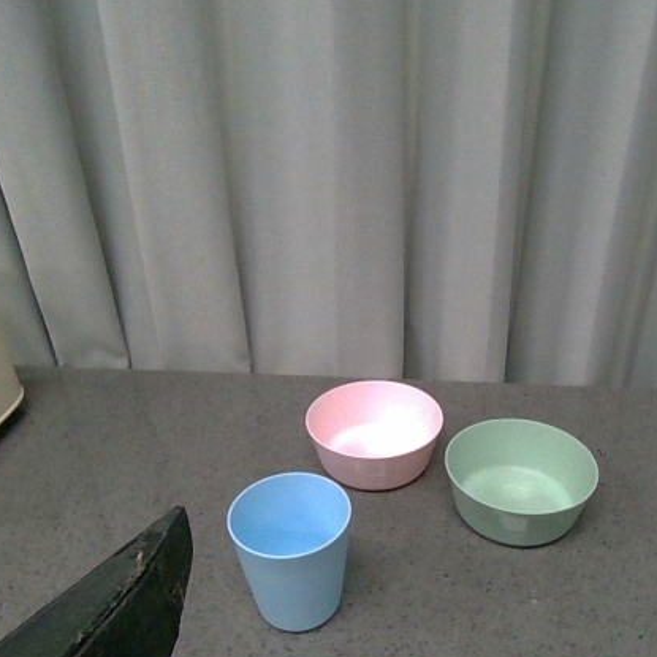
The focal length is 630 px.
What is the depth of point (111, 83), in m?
0.539
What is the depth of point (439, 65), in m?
0.564
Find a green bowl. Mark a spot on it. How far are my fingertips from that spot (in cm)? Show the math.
Where the fingertips would meet: pixel (435, 524), depth ≈ 10.0 cm
Green bowl: pixel (523, 477), depth ≈ 54.5 cm
Forward = object depth - fingertip depth = 54.5 - 10.0 = 44.5 cm
Right of the fingertips ≈ 11.1 cm
Down from the fingertips ≈ 5.9 cm
Distance = √(forward² + right² + down²) = √(44.5² + 11.1² + 5.9²) = 46.2 cm
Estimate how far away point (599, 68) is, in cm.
55.6
